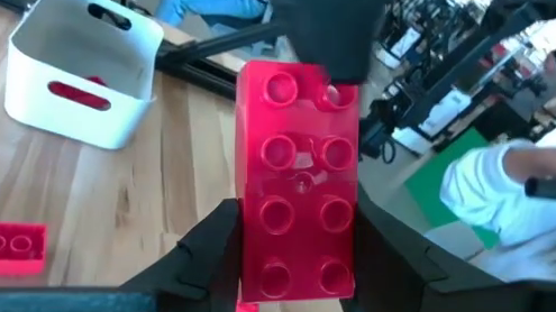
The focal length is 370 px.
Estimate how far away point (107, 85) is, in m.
0.47
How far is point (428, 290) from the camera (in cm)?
5.9
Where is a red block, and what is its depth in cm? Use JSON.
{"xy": [298, 112], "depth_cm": 9.9}
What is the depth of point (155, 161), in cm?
43.2
